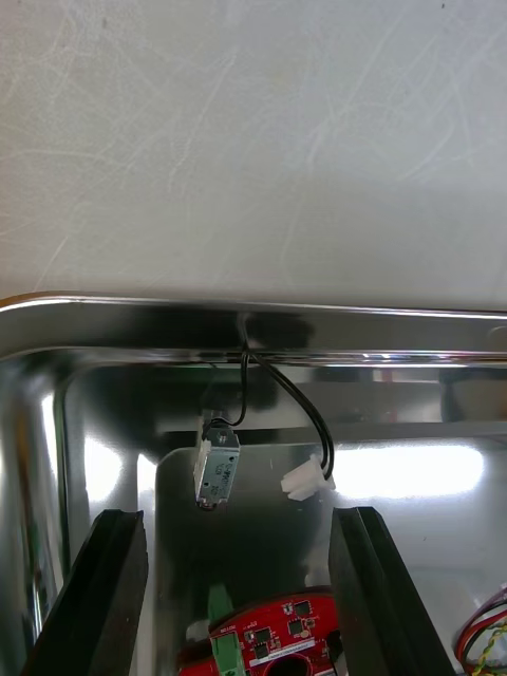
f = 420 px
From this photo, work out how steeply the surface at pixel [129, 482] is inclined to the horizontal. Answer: 1 deg
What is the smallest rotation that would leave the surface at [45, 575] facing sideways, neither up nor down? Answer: 47 deg
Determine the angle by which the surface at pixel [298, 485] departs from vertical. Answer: 89 deg
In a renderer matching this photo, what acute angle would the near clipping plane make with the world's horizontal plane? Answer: 24 deg
